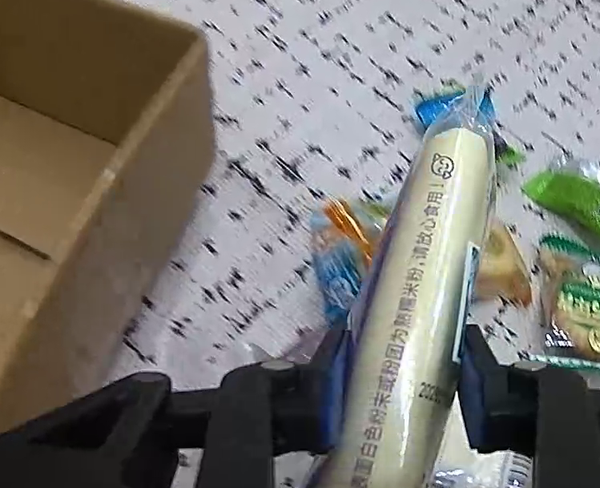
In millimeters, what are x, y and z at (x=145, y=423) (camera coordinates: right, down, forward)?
(-24, 27, 87)

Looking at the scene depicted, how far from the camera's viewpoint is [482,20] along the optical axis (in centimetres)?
38.4

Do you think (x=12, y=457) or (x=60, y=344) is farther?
(x=60, y=344)

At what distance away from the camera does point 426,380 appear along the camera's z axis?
122 mm

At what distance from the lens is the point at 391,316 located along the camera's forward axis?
12.9cm

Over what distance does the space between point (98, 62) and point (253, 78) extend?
108mm

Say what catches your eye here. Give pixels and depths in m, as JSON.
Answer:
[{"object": "long cream roll", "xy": [425, 296], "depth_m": 0.129}, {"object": "green-edged wrapper", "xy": [593, 312], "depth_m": 0.258}]

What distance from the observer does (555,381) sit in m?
0.092

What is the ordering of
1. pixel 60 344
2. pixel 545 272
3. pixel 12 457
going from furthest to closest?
1. pixel 545 272
2. pixel 60 344
3. pixel 12 457

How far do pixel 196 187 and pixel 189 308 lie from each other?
0.174ft

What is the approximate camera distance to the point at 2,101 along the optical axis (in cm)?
28.9

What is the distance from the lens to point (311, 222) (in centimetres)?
28.9

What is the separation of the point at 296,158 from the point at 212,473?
0.245m

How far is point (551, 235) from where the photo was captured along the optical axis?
28.7 centimetres

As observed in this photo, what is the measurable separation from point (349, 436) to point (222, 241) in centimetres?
17.3

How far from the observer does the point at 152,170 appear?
0.675 feet

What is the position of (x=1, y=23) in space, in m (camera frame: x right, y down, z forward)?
(-0.147, -0.099, 0.245)

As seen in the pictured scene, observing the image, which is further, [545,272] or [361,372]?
[545,272]
